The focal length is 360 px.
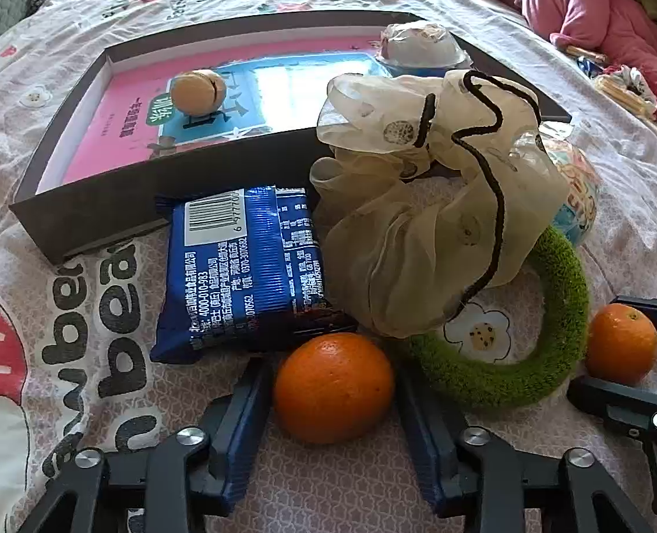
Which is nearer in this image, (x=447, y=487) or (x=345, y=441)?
(x=447, y=487)

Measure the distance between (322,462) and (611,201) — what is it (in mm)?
221

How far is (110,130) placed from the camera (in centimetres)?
19.1

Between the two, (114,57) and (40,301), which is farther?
(114,57)

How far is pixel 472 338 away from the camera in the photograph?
0.426ft

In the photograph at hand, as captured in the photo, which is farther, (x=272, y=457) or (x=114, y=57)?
(x=114, y=57)

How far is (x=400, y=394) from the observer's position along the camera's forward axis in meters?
0.101

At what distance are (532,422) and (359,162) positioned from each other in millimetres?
109

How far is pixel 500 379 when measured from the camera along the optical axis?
4.09 inches

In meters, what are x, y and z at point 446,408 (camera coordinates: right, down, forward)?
(0.031, 0.038, 0.087)

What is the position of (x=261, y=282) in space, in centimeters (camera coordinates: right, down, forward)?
(-2.0, 0.5, 10.8)

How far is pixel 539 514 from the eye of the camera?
8.5cm

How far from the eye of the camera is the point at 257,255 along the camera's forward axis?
11.3cm

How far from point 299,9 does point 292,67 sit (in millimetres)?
217

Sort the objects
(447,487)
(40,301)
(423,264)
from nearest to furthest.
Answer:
(447,487), (423,264), (40,301)

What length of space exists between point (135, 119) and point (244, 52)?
12.6 centimetres

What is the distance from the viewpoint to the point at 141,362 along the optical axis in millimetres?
112

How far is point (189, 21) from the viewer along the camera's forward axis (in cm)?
33.9

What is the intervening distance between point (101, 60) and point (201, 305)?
276mm

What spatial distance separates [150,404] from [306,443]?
0.178ft

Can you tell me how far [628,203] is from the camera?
0.182 metres

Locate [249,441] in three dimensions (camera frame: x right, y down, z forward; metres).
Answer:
(-0.020, 0.044, 0.082)

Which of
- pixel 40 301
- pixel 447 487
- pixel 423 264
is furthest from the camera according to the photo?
pixel 40 301
